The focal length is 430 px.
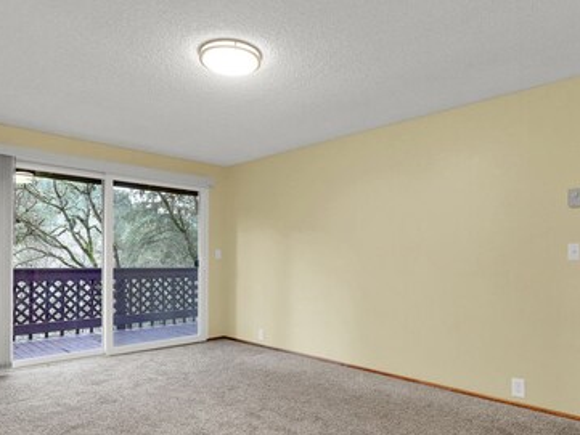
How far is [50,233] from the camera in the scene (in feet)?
18.5

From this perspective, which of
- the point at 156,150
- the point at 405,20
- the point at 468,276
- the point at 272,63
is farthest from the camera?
the point at 156,150

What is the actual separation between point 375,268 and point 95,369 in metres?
2.93

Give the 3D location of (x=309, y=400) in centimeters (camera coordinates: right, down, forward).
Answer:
(15, 145, 323)

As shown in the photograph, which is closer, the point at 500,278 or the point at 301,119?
the point at 500,278

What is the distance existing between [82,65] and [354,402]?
3.09m

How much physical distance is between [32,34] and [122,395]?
2.61 metres

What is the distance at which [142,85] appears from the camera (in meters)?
3.30

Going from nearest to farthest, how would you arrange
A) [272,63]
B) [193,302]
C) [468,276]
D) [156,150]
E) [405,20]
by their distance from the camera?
1. [405,20]
2. [272,63]
3. [468,276]
4. [156,150]
5. [193,302]

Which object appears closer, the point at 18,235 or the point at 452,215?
the point at 452,215

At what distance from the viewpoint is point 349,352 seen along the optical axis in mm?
4278

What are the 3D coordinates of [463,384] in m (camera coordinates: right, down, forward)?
(1.44, 1.39, 3.39)

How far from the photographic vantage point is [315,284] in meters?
4.68

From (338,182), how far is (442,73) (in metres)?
1.78

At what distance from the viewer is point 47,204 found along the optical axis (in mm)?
5522

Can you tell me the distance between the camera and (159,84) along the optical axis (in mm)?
3262

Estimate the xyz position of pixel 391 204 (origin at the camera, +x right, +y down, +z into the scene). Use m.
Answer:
(0.97, -0.11, 4.07)

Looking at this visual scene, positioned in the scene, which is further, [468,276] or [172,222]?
[172,222]

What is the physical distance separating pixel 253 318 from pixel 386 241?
2250mm

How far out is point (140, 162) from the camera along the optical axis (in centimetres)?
520

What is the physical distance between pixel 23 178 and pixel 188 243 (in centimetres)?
213

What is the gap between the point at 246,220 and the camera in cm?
565

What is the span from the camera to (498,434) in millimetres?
2550
